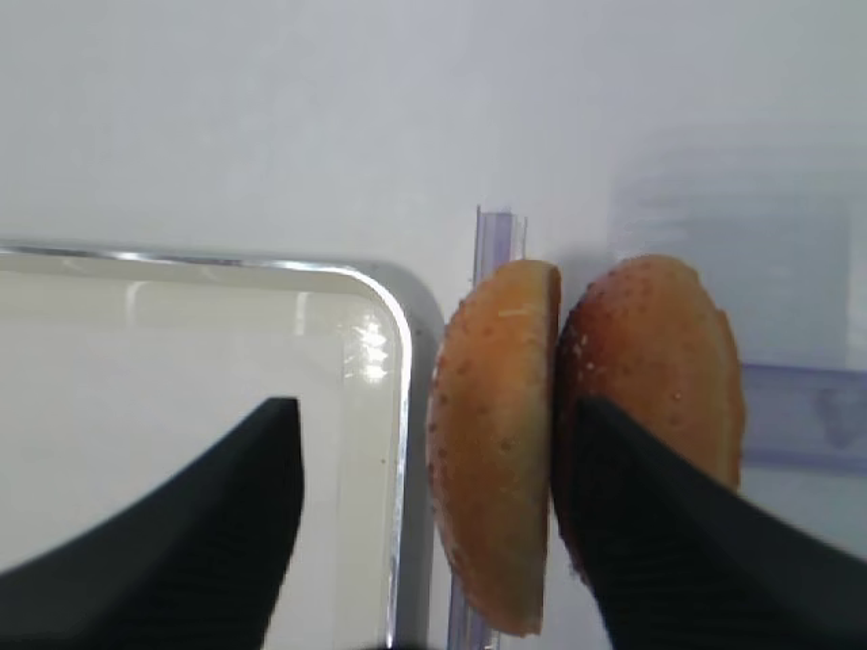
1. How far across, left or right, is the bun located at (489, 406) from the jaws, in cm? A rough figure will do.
1 cm right
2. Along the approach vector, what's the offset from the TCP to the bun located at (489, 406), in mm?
13 mm
